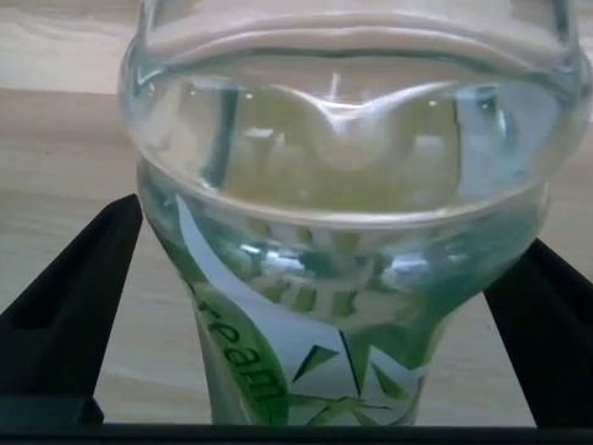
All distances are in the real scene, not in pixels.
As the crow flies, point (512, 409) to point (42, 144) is 17 inches.
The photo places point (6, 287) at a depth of 10 inches.
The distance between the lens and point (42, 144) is 15 inches.
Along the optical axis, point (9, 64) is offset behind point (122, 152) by 5 inches.
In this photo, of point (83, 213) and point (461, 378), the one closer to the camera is point (461, 378).
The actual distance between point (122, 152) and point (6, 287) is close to 7 inches.
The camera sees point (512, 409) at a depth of 7 inches.
